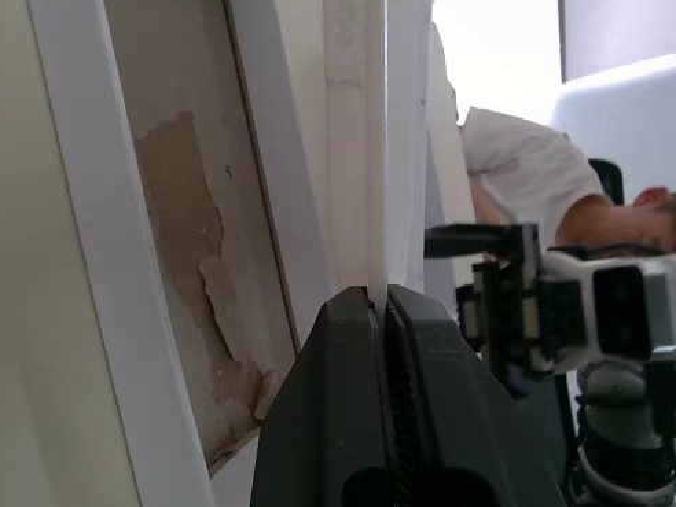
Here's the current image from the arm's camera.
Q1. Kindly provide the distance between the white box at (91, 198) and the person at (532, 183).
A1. about 99.0 cm

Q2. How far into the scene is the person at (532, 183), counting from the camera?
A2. about 103.1 cm

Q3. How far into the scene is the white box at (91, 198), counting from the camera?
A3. about 14.8 cm

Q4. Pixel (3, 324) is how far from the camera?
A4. about 13.4 cm

